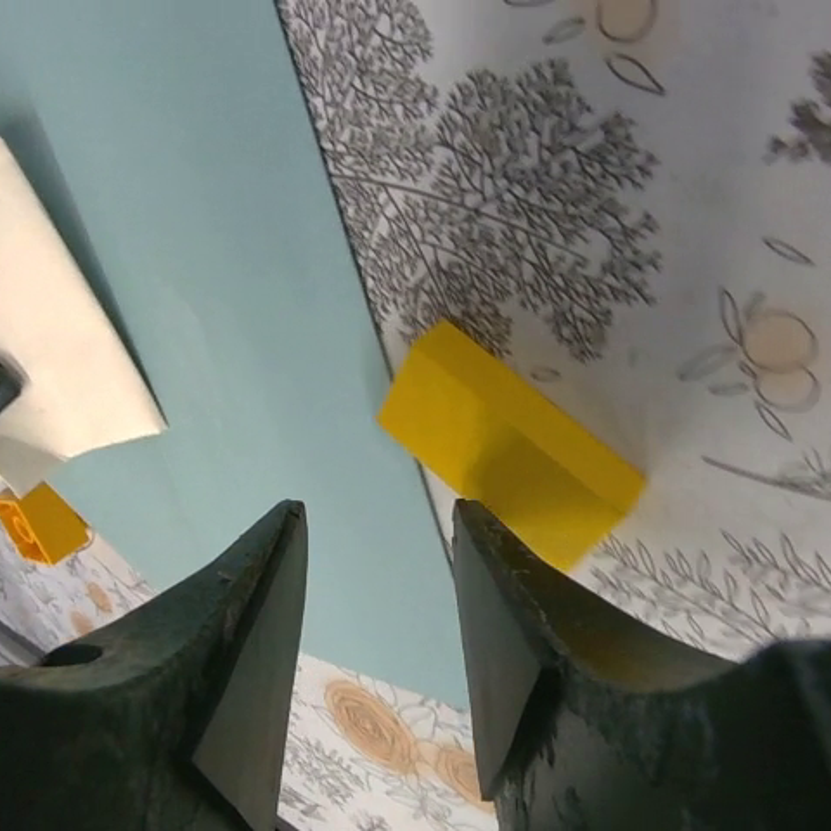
remaining end effector advance to the yellow block seen at [475, 423]:
1.0 cm.
lateral correction for the yellow block seen at [475, 423]:
1.8 cm right.
